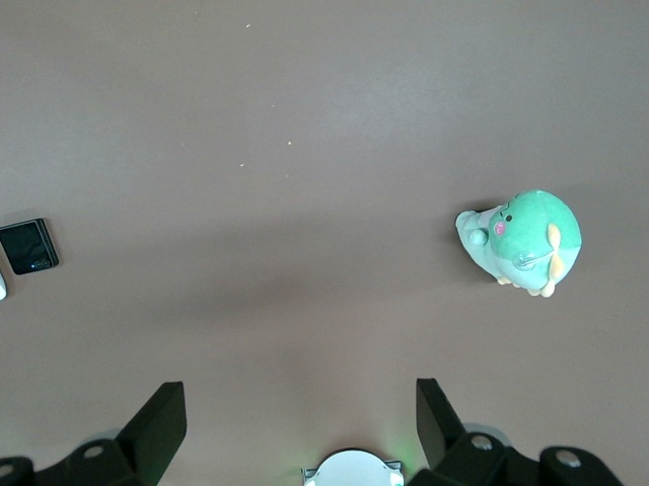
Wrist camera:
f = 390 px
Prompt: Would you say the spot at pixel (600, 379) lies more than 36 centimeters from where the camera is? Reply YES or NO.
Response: YES

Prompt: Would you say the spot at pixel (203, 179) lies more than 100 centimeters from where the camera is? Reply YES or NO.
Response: NO

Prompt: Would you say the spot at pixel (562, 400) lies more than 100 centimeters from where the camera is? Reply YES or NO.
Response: NO

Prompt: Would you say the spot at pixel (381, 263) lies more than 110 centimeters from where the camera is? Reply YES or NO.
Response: NO

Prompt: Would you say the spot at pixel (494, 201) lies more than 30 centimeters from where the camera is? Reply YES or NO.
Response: YES

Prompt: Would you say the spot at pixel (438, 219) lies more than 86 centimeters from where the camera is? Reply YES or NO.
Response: NO

